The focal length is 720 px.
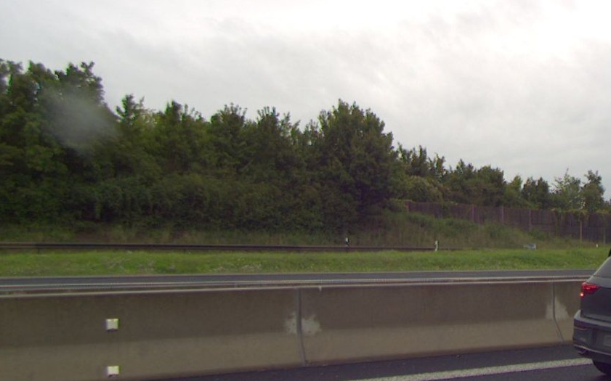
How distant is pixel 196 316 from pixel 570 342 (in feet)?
12.1

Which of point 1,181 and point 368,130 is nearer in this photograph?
point 1,181

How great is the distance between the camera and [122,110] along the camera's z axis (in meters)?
51.8

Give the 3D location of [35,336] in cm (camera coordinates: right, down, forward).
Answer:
(-235, 126, 680)

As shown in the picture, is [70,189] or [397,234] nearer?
[70,189]

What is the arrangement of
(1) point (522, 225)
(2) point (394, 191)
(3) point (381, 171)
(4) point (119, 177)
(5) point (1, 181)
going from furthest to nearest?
1. (1) point (522, 225)
2. (2) point (394, 191)
3. (3) point (381, 171)
4. (4) point (119, 177)
5. (5) point (1, 181)

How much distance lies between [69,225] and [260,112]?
1723cm

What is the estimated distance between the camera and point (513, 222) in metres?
72.0

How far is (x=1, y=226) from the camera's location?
44184mm

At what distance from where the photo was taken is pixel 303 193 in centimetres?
5503

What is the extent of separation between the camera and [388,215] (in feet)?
204

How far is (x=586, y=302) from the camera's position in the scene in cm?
558

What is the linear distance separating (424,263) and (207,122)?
3235 centimetres

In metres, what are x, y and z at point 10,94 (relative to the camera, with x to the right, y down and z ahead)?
(-17.34, -5.45, 46.98)

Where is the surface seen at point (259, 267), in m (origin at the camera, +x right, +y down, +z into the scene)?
(-1.42, 2.45, 24.01)

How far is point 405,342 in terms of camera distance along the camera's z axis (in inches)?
315

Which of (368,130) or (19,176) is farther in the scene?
(368,130)

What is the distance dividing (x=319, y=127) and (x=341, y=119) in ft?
7.51

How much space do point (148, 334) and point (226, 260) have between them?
739 inches

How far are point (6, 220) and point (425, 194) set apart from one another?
37.4m

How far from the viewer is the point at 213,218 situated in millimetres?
51644

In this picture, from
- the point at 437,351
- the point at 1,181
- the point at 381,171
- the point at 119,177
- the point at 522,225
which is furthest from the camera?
the point at 522,225

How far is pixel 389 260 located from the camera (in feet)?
92.4
